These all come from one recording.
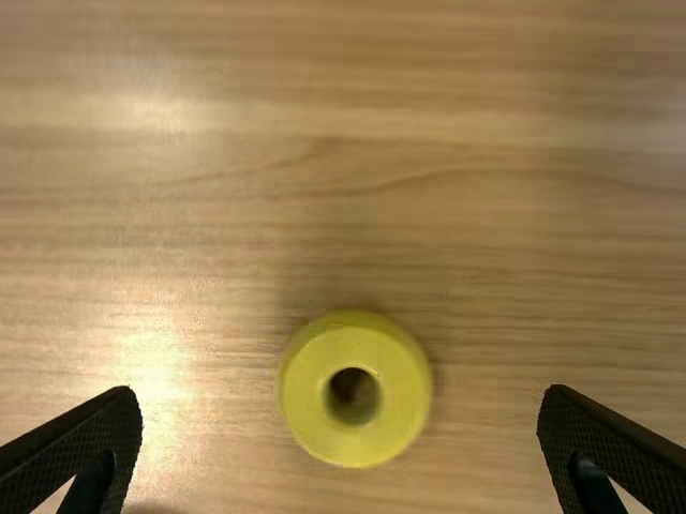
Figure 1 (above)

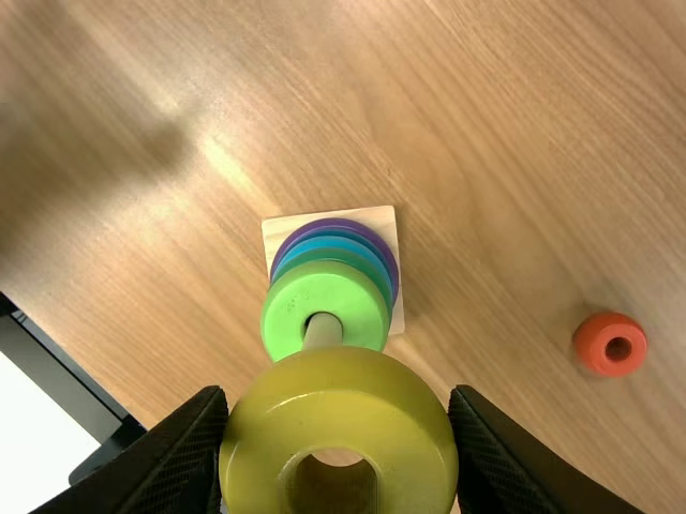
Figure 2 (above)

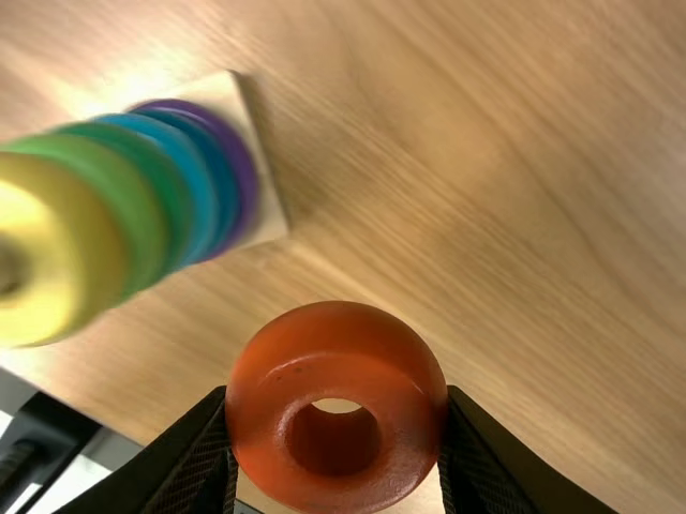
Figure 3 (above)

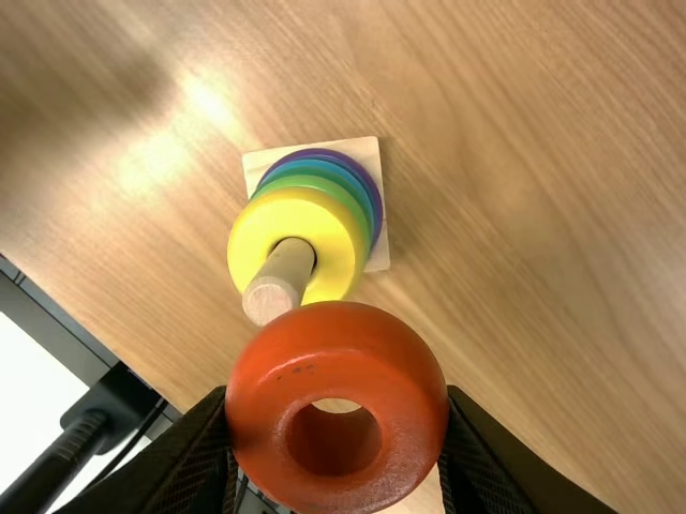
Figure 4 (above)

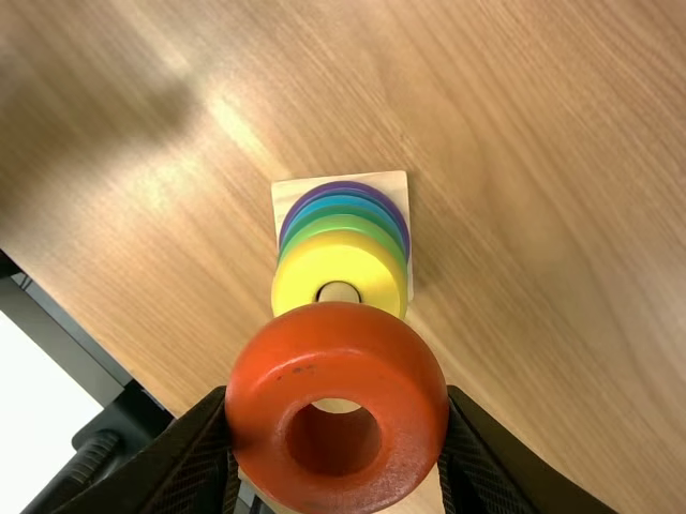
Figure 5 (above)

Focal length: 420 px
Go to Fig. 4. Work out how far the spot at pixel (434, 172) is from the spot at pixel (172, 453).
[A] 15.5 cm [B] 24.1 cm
B
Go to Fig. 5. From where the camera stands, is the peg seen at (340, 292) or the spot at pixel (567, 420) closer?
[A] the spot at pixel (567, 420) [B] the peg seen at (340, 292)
B
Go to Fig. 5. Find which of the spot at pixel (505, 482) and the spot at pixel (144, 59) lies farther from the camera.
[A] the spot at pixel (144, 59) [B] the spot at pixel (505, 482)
A
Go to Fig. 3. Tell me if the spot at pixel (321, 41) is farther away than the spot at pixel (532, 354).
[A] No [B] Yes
A
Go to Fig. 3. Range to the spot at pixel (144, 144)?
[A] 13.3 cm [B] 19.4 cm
A
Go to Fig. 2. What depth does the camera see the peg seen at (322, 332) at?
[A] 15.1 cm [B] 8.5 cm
A
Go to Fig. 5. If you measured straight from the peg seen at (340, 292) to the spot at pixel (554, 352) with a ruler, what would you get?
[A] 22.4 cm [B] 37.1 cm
A
